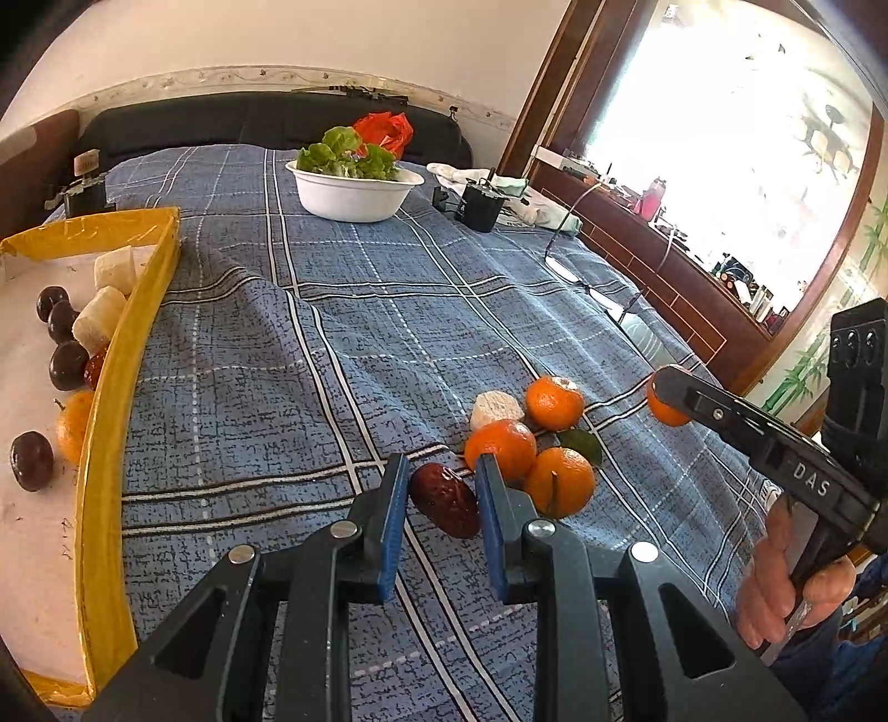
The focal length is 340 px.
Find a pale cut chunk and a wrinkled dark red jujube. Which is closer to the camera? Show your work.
Pale cut chunk: at (494, 407), depth ≈ 18.6 cm
Wrinkled dark red jujube: at (444, 506), depth ≈ 11.5 cm
Comparison: 11.5 < 18.6
Answer: wrinkled dark red jujube
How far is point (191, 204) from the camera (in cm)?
26.7
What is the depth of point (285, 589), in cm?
6.3
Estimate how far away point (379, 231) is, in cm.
32.2
